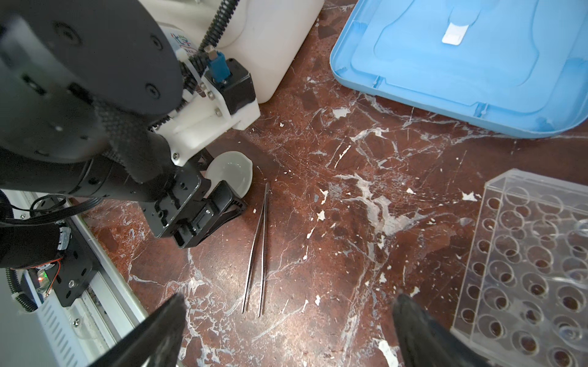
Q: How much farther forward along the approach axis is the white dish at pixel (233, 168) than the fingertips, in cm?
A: approximately 18 centimeters
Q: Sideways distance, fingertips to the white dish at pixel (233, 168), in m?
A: left by 0.06 meters
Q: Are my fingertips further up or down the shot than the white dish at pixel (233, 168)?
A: down
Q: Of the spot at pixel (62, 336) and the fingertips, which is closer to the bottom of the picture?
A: the spot at pixel (62, 336)
